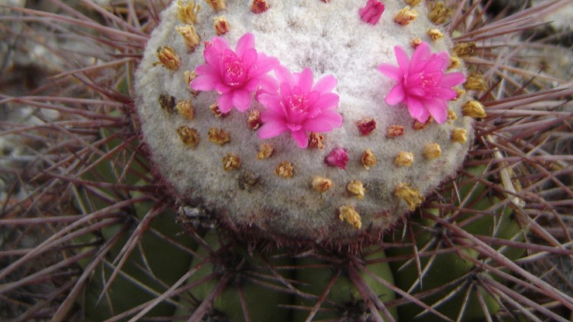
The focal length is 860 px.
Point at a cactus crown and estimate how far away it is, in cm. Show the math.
Position in the image: (302, 95)
Opposite edges: (140, 68), (470, 126)
Apparent size = √((470 − 140)² + (126 − 68)²) = 335 px
Actual size ≈ 7.5 cm
Depth = focal length × actual size ÷ apparent size = 860 × 7.5 ÷ 335 = 19.3 cm
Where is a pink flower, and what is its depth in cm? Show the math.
Position in the image: (234, 72)
Opposite edges: (196, 74), (278, 64)
Apparent size = √((278 − 196)² + (74 − 64)²) = 83 px
Actual size ≈ 1.8 cm
Depth = focal length × actual size ÷ apparent size = 860 × 1.8 ÷ 83 = 18.7 cm
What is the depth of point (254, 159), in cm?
18.6
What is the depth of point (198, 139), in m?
0.191
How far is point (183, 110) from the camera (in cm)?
19.2
